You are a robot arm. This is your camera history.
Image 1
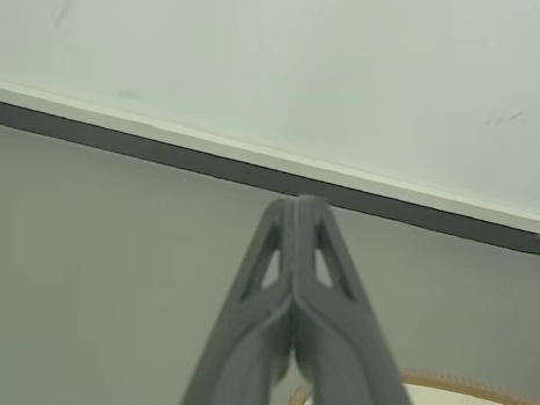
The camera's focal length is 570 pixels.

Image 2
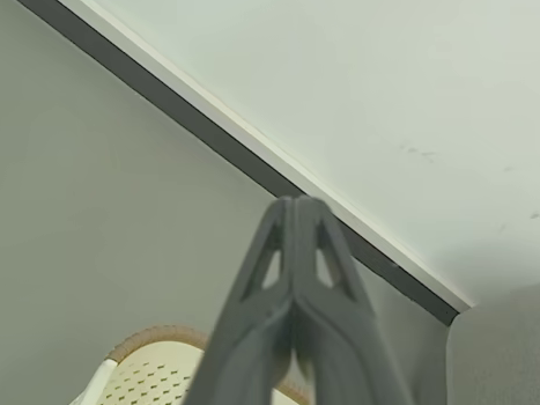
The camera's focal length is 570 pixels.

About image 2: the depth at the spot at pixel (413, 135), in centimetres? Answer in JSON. {"estimate_cm": 70.3}
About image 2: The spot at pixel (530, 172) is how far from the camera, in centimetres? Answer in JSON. {"estimate_cm": 70.5}
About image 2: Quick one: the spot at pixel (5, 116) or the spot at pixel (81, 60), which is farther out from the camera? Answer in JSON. {"estimate": "spot at pixel (81, 60)"}
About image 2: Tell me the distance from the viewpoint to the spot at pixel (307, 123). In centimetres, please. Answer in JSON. {"estimate_cm": 72.1}
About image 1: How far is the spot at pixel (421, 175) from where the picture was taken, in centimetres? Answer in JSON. {"estimate_cm": 76.7}
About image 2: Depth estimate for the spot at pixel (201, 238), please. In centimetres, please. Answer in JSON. {"estimate_cm": 70.0}
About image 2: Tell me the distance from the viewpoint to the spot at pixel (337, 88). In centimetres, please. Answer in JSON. {"estimate_cm": 68.0}
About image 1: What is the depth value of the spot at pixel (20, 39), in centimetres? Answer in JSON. {"estimate_cm": 69.8}
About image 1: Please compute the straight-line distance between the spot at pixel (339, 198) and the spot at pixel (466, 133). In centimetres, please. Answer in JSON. {"estimate_cm": 19.2}
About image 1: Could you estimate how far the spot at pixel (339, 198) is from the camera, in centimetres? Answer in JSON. {"estimate_cm": 79.1}
